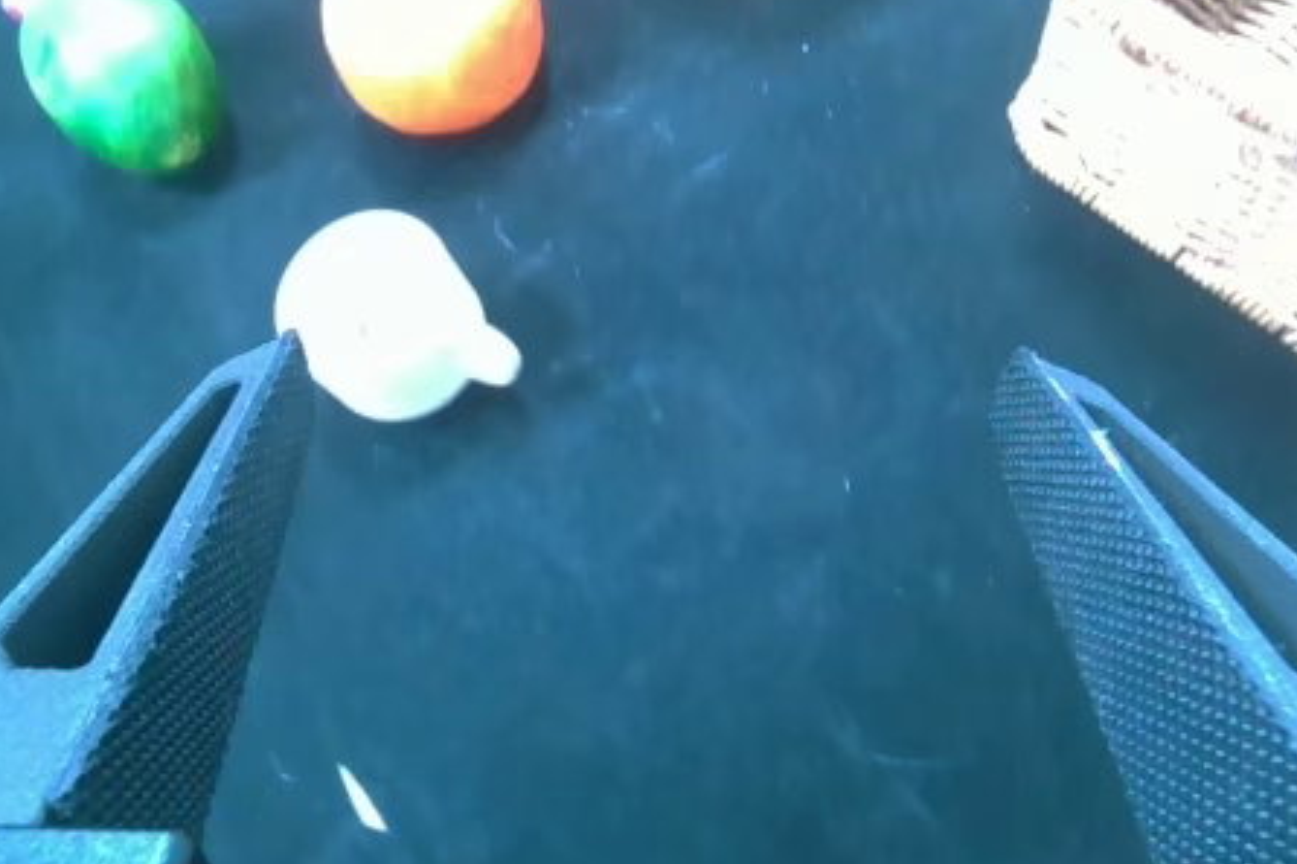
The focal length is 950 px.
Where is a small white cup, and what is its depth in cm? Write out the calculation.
Position in the image: (376, 298)
Endpoints: (320, 230), (444, 406)
Apparent size = sqrt((444 - 320)^2 + (406 - 230)^2) = 215 px
True size: about 6.5 cm
Distance from the camera = focal length * true size / apparent size = 950 * 6.5 / 215 = 28.7 cm
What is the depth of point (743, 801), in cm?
24.0
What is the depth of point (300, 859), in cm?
26.3
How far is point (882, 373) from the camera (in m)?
0.268
